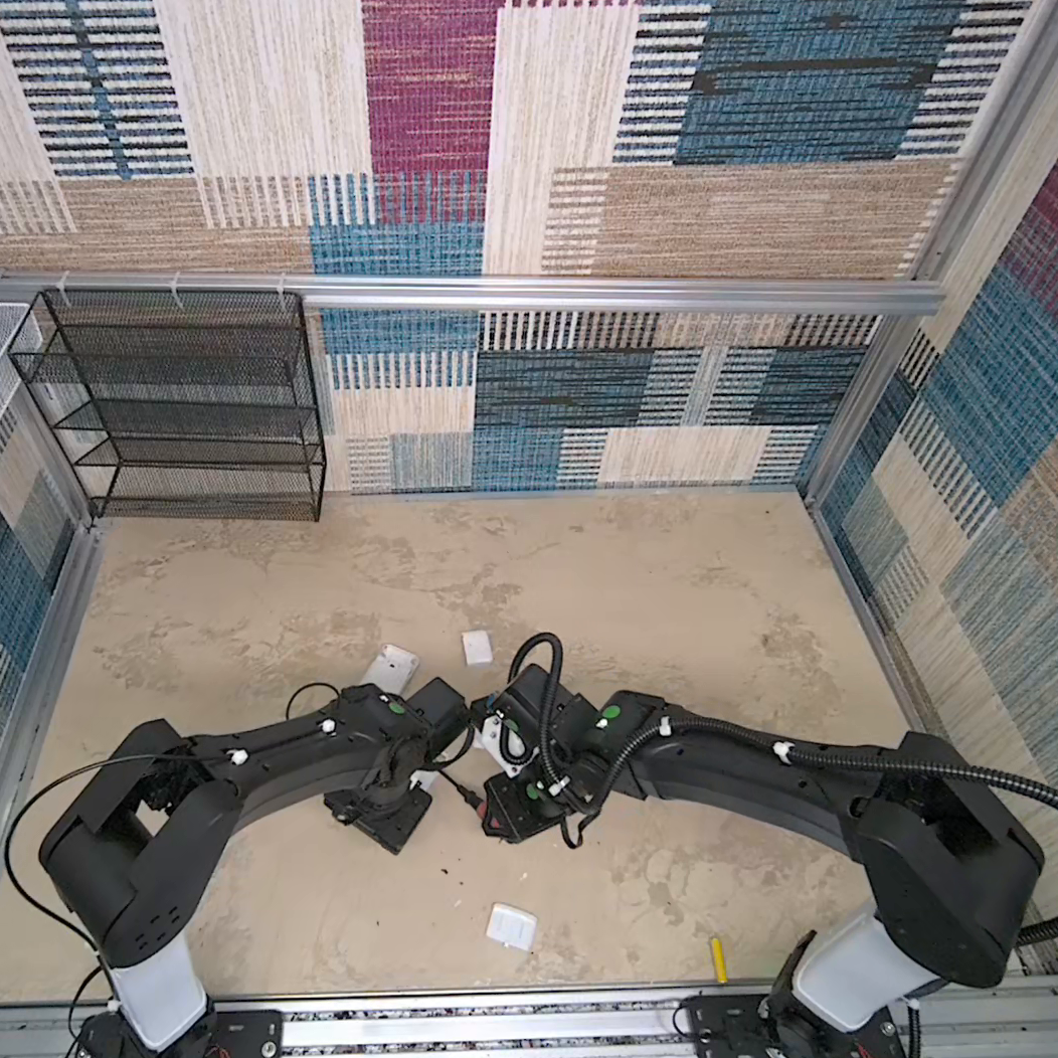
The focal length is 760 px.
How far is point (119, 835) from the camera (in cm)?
49.0
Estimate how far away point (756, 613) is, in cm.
109.4
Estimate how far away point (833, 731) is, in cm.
97.5
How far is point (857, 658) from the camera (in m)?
1.05
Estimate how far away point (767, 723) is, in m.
0.98
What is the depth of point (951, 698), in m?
0.98
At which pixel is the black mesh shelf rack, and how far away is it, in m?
(168, 406), 1.125 m
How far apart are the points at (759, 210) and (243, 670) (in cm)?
87.4
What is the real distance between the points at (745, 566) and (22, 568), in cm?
106.1
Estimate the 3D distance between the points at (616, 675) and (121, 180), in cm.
85.7
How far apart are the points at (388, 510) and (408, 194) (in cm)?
48.4
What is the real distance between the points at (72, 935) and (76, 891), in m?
0.05
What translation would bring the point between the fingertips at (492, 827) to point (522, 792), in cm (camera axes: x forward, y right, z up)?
-9.2, 2.1, 6.5
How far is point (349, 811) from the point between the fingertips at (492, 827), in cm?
16.5
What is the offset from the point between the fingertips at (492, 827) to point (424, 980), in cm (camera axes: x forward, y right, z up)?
-5.3, -7.5, -14.1
